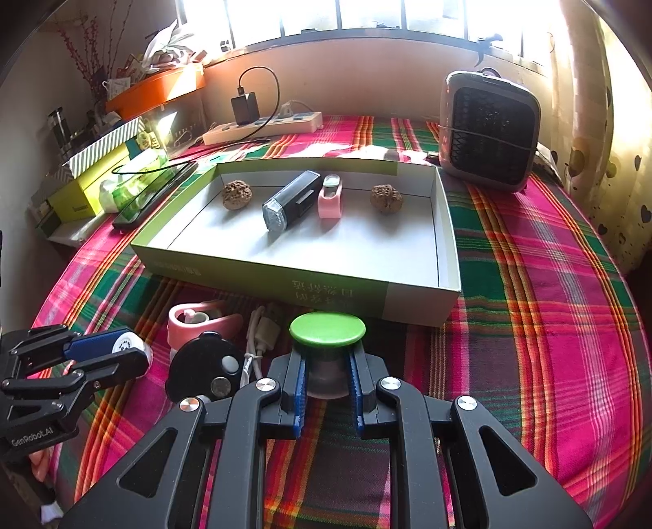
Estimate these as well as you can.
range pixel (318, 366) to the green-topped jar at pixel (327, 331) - 0.6 inches
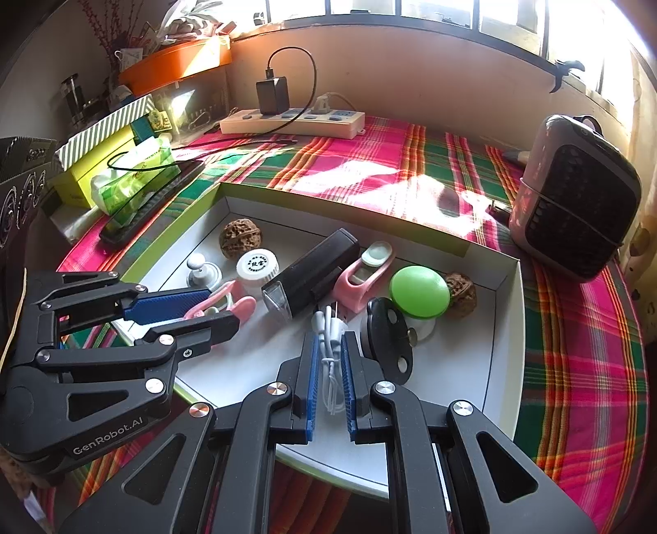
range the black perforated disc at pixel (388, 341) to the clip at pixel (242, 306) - 3.3 inches
